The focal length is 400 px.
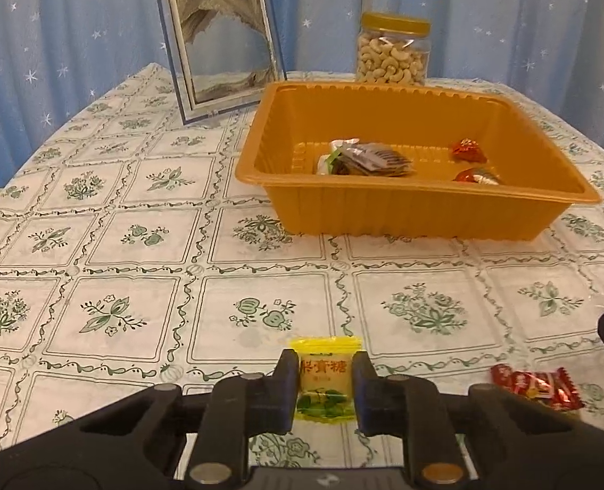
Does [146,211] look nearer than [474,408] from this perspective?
No

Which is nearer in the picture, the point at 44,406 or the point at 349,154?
the point at 44,406

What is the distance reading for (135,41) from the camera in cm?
69.8

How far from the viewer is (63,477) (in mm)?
50

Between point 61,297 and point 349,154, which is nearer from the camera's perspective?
point 61,297

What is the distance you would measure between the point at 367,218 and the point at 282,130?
143 mm

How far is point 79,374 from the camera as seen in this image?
19.7cm

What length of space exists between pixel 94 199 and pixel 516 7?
84.4 cm

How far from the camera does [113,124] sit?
19.67 inches

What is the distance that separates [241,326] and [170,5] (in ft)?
1.310

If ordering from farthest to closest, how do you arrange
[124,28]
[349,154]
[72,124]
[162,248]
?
[124,28]
[72,124]
[349,154]
[162,248]

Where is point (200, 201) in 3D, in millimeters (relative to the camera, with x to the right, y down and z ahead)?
(-89, -39, 339)

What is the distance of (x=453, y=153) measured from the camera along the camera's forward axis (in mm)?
395

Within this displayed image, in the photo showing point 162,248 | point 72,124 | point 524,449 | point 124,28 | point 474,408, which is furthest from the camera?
point 124,28

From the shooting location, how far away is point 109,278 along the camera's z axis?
0.262m

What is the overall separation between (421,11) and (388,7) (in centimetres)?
9.5

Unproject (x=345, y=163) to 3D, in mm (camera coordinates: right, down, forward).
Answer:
(36, -68, 326)

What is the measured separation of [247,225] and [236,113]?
0.250 metres

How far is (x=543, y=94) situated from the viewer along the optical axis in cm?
82.5

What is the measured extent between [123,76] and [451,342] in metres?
0.829

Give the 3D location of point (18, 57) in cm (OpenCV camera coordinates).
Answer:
(-64.5, -42.9, 65.0)

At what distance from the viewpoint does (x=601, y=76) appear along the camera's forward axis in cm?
70.1

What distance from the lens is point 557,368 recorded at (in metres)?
0.195
